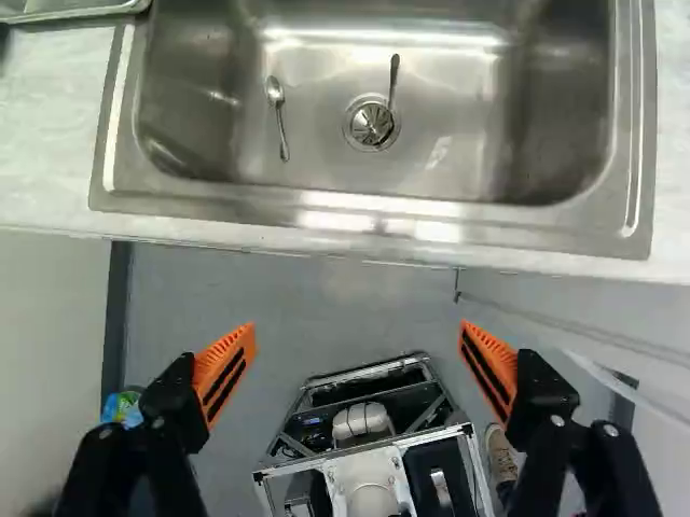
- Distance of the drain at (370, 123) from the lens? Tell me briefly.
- Depth: 48.1 centimeters.
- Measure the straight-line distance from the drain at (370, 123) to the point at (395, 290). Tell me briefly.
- My estimate is 73.6 centimeters.
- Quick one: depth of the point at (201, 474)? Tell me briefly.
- The point at (201, 474) sits about 116.5 centimeters away.
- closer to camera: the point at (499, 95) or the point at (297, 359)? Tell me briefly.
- Closer: the point at (499, 95)
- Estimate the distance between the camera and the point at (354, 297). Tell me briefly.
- Close to 111.2 centimeters.
